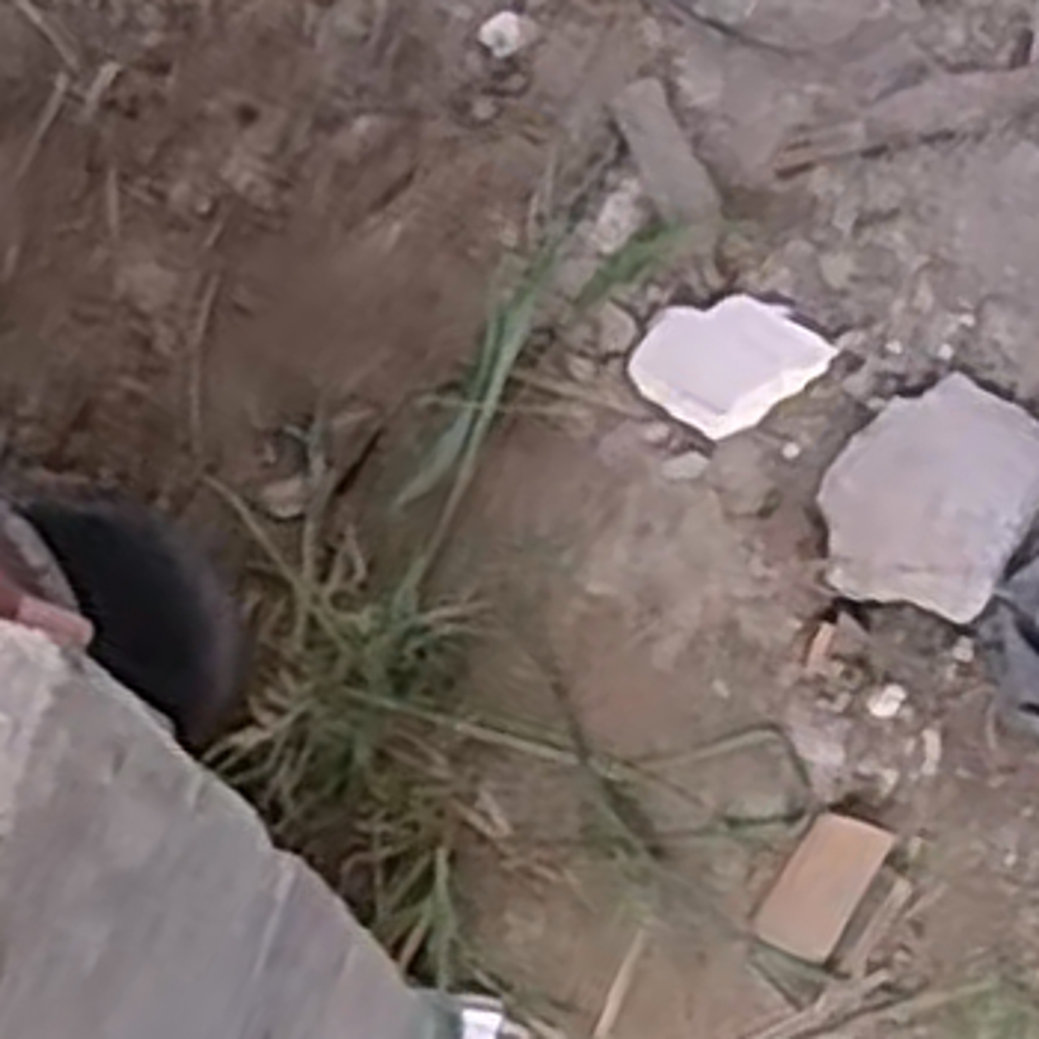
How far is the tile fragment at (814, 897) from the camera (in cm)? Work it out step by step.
Edges: (860, 819), (783, 953)
True size ≈ 7.3 cm
Size in the image = √((860 - 783)² + (953 - 819)²) = 155 px
Focal length ≈ 1980 px
Distance = focal length · true size / size in the image = 1980 · 7.3 / 155 = 93.3 cm
